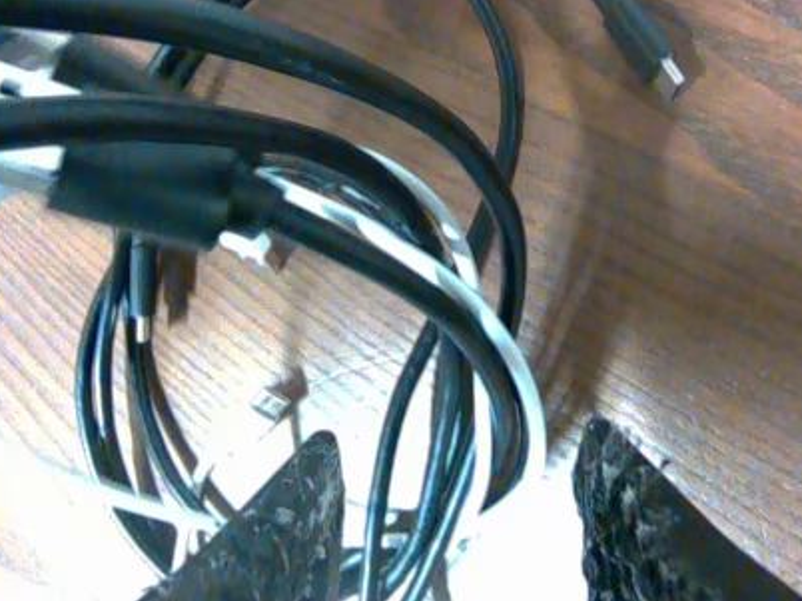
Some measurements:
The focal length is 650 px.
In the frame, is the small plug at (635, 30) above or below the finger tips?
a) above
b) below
a

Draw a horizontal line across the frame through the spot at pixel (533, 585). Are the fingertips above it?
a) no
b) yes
b

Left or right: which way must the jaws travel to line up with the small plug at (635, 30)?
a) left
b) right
b

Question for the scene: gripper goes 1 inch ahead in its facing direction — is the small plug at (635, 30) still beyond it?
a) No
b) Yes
b

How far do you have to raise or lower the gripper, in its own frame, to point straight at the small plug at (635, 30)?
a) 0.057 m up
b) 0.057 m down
a

